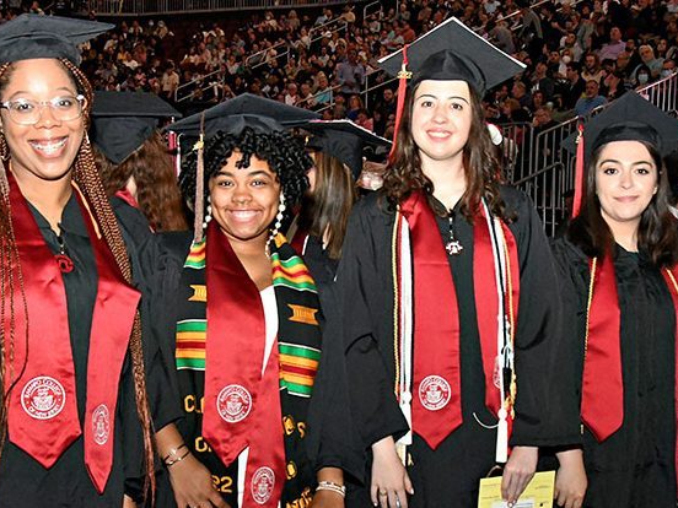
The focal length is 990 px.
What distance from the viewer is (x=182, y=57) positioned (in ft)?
92.5

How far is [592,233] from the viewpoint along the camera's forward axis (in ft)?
12.7

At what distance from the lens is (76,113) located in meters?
2.90

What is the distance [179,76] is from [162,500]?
2370 centimetres

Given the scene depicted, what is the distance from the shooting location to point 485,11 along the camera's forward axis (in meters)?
19.0

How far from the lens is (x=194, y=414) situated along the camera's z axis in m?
3.25

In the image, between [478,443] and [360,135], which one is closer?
[478,443]

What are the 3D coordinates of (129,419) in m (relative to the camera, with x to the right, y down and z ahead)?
(-0.63, 0.50, 2.99)

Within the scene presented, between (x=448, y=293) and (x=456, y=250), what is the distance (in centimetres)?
17

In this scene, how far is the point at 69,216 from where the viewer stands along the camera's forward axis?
2.96 metres

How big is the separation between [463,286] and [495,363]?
0.95ft

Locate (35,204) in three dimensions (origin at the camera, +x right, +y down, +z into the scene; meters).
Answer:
(-0.89, -0.15, 2.91)

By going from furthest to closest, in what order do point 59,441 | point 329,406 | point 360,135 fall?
point 360,135
point 329,406
point 59,441

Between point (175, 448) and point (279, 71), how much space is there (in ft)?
66.0

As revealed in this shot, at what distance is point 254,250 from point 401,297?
56cm

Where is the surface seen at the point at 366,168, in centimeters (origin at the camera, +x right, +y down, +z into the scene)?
(19, -59, 683)

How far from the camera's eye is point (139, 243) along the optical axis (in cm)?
341

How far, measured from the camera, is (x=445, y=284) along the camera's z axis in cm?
338

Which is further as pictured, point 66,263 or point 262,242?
point 262,242

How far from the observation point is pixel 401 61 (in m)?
3.77

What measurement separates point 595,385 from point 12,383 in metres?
2.15

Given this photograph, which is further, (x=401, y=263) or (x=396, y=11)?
(x=396, y=11)

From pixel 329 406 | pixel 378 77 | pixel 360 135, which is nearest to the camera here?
pixel 329 406
